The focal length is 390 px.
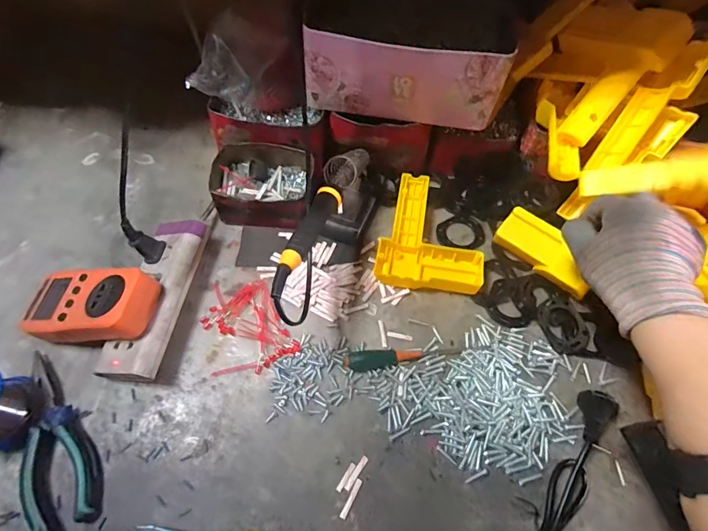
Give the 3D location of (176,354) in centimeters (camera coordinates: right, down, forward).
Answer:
(-18.0, 9.0, 39.5)

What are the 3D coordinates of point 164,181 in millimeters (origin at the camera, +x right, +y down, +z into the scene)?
(-247, -110, 510)

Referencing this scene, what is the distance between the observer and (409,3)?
463 millimetres

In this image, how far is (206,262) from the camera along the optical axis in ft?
1.46

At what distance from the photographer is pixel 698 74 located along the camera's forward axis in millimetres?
366

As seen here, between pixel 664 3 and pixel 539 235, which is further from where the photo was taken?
pixel 664 3

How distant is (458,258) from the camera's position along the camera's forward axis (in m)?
0.44

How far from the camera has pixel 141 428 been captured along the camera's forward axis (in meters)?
0.36

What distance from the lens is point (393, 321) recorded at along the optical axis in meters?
0.42

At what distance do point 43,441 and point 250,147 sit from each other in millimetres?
359

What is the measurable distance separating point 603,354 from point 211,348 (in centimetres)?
40.5

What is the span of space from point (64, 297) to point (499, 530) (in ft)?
1.45

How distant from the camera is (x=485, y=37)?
45.4 cm

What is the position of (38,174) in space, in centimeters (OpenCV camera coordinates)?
(-40.0, -11.6, 49.7)

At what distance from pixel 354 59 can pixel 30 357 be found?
434mm

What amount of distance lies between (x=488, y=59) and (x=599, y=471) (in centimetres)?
39.9

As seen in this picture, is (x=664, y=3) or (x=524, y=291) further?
(x=664, y=3)

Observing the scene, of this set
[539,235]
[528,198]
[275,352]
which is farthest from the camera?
[528,198]

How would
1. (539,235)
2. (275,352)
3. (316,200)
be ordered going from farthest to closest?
(539,235)
(275,352)
(316,200)

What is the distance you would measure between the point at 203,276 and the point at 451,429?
0.998 feet

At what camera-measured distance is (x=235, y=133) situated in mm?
454

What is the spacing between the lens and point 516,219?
1.456ft

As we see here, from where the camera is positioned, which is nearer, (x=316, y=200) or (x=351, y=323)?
(x=316, y=200)
